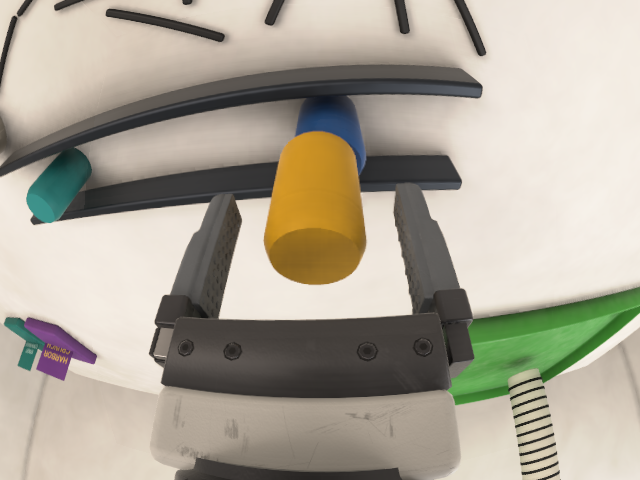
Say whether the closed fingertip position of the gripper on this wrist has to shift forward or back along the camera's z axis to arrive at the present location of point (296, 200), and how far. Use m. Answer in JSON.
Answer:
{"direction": "back", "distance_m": 0.024}

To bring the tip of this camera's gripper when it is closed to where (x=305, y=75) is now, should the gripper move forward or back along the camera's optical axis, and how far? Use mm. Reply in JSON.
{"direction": "forward", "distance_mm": 25}

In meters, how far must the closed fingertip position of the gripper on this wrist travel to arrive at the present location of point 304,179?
0.018

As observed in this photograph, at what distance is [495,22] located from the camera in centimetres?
13.3

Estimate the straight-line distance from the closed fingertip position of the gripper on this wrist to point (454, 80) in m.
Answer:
0.107

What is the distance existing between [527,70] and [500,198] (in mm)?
123

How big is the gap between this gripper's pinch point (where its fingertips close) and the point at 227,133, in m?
0.116

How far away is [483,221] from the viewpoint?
10.44 inches

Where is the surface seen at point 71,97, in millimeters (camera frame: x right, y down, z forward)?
(-201, -115, 165)

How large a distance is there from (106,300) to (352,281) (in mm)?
403

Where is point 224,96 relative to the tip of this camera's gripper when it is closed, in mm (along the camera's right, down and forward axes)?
(-51, -63, 20)

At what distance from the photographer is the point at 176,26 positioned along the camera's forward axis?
137mm

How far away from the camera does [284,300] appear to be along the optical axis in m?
0.375

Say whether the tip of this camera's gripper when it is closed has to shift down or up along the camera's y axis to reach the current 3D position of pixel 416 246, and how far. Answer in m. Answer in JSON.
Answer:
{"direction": "down", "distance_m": 0.019}

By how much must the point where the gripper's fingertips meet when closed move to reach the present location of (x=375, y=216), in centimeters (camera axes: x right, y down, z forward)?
(5.2, -0.4, 13.5)

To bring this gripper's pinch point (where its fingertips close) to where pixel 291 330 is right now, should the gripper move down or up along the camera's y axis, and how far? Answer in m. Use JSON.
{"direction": "down", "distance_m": 0.038}

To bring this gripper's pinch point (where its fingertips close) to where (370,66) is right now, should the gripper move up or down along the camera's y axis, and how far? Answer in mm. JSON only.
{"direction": "up", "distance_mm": 88}

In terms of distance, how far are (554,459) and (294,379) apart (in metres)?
0.781

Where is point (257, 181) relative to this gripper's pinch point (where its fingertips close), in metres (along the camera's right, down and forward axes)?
(-0.041, -0.024, 0.076)

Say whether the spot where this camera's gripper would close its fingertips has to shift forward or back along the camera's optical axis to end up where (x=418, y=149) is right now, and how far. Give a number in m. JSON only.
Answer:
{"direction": "forward", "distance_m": 0.082}
